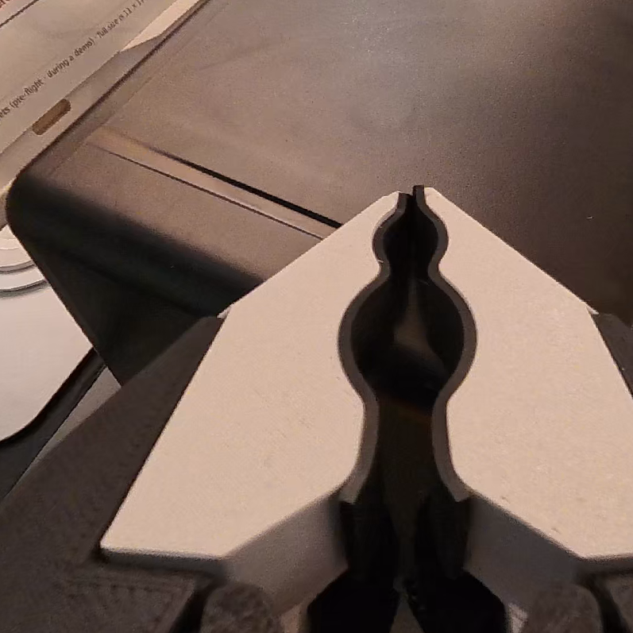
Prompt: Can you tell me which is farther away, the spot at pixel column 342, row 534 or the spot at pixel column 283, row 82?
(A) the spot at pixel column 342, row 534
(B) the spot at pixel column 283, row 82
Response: (B) the spot at pixel column 283, row 82

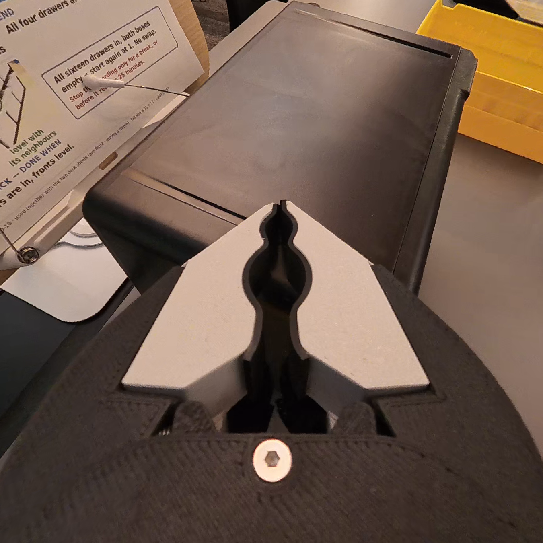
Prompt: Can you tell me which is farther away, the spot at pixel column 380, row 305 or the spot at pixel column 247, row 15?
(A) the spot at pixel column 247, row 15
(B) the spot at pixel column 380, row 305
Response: (A) the spot at pixel column 247, row 15

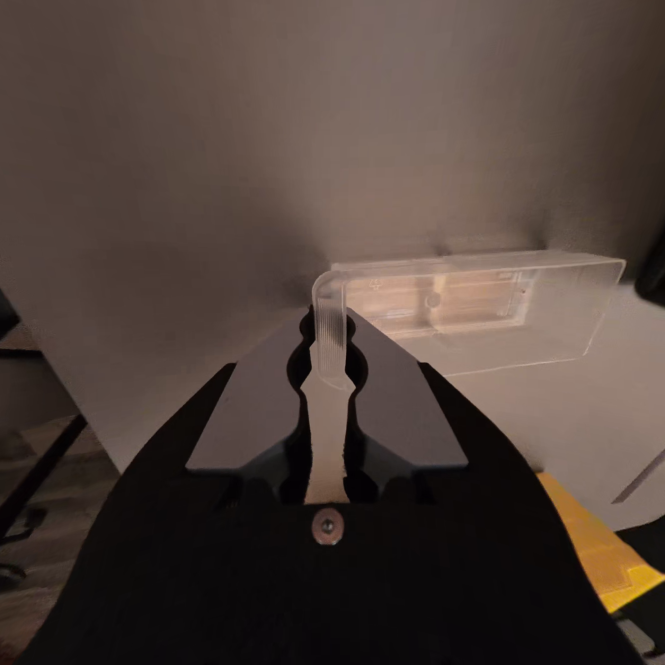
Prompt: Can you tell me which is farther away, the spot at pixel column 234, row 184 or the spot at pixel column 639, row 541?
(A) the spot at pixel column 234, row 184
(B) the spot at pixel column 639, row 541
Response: (B) the spot at pixel column 639, row 541

